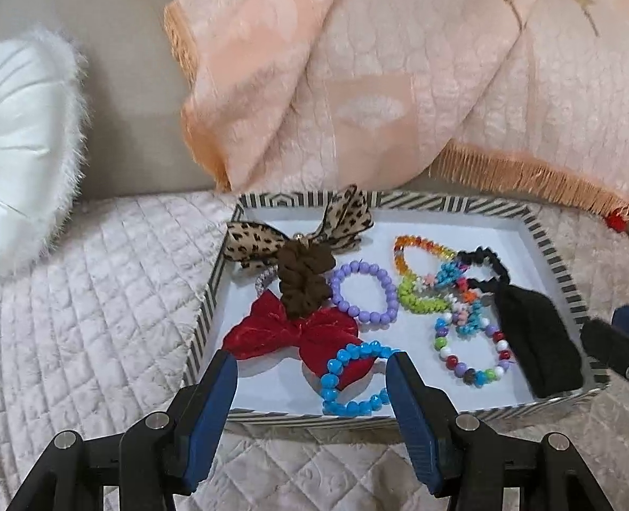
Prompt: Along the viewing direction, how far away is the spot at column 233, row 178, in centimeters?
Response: Looks like 40.5 centimeters.

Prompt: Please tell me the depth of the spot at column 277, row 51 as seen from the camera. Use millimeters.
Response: About 301 millimeters.

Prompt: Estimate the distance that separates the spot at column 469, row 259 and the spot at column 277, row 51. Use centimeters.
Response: They're about 29.2 centimeters apart.

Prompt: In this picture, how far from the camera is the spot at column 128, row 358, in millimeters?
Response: 245 millimeters or so.

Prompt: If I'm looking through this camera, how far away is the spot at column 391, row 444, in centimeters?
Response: It's roughly 19.3 centimeters from the lens.

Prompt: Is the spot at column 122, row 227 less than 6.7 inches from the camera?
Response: no

